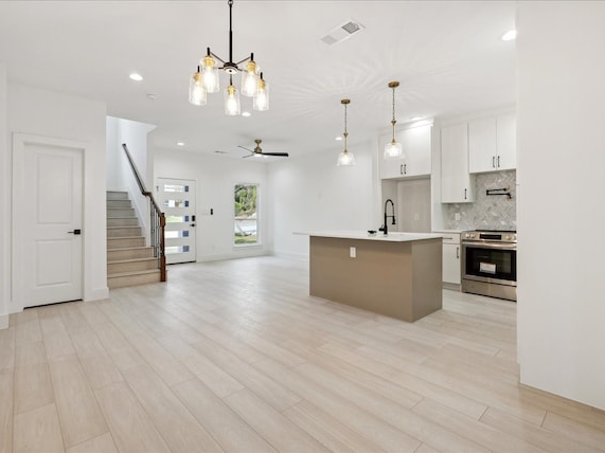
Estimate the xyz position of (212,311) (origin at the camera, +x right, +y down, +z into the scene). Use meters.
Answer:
(-1.15, 1.08, 3.99)

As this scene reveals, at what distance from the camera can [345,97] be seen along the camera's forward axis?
4.44 metres

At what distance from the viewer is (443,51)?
319cm

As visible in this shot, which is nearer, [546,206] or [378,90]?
[546,206]

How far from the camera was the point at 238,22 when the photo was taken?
2706 mm

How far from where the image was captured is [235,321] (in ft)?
11.9

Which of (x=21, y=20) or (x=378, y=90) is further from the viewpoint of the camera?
(x=378, y=90)

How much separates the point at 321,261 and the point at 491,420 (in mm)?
2959

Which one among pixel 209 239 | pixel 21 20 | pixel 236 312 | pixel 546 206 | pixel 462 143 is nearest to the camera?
pixel 546 206

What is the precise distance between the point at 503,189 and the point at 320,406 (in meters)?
4.69

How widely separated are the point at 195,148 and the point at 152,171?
4.66 feet

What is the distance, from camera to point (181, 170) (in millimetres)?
8047

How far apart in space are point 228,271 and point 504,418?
5.80 m

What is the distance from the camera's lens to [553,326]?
2.13 meters

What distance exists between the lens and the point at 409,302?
3572 mm

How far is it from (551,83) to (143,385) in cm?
346

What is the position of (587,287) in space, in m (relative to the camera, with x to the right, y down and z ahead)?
(1.78, 0.38, 2.00)

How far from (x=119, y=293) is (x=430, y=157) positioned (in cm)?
554

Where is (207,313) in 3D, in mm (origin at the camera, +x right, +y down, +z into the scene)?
(-1188, 1086, 3909)

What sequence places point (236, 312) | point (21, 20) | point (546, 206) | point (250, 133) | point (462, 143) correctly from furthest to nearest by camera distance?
point (250, 133) > point (462, 143) > point (236, 312) > point (21, 20) > point (546, 206)

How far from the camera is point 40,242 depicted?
4181 mm

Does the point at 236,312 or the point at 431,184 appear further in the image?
the point at 431,184

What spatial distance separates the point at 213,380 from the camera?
231cm
